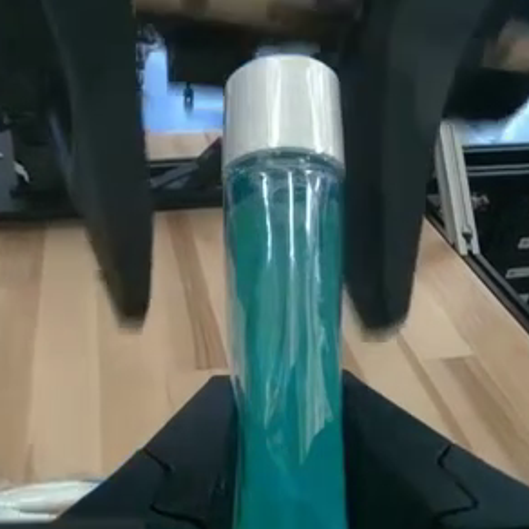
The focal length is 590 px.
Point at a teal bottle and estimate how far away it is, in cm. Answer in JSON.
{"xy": [281, 330], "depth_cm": 8.8}
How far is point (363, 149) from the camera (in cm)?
11.4
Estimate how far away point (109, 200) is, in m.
0.093
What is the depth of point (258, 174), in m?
0.097
